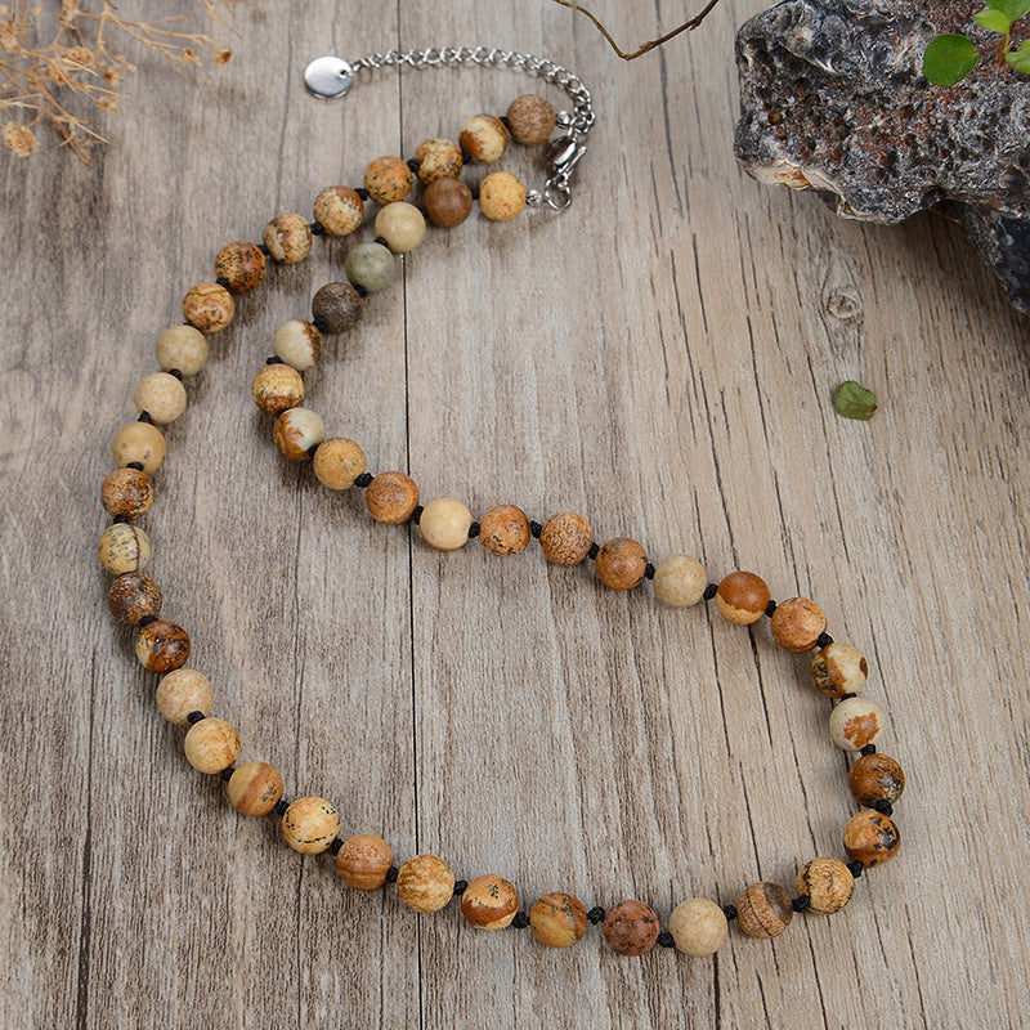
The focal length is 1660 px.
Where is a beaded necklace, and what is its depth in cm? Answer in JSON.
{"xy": [453, 531], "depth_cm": 25.8}
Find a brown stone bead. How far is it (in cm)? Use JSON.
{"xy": [630, 927], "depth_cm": 23.2}
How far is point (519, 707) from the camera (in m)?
0.250
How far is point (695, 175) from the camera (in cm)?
29.4
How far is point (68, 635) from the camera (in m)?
0.251
